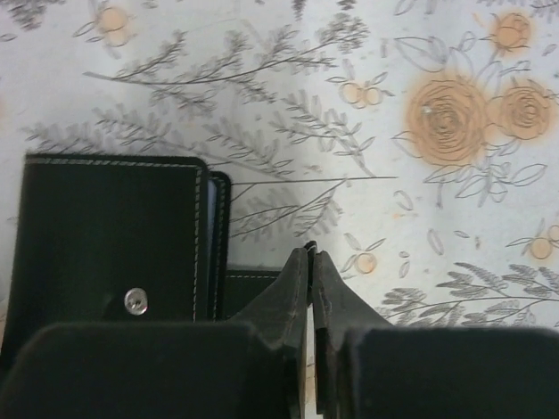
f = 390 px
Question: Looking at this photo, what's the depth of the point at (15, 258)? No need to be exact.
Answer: About 0.15 m.

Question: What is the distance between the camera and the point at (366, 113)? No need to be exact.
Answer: About 0.17 m.

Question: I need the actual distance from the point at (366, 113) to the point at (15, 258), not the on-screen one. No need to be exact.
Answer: About 0.15 m.

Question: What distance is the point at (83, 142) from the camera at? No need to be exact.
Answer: About 0.17 m.

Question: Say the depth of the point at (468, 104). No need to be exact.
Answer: About 0.18 m.

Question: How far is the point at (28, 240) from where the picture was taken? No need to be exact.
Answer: About 0.15 m.

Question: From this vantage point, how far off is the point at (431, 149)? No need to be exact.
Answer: About 0.17 m.

